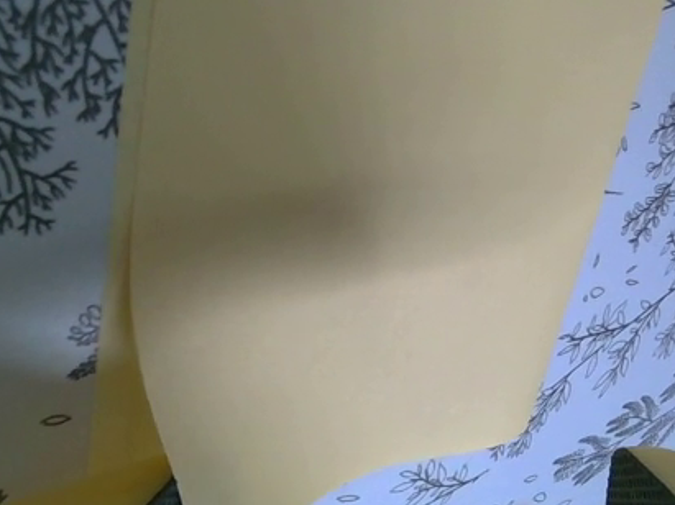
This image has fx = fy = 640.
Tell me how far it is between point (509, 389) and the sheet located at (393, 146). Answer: roughly 0.069 metres
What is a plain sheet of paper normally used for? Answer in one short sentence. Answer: It is normally used for writing, drawing or printing on.
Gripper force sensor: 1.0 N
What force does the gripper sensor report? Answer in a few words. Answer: 1.0 N
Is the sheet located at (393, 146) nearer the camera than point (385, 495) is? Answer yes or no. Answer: yes
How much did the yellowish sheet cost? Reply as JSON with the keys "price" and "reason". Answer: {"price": null, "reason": "The price can't be told from the photo."}
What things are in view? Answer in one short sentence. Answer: There is pale yellow paper-like material on a white surface printed with dark plants, with parts of the gripper at the bottom corners.
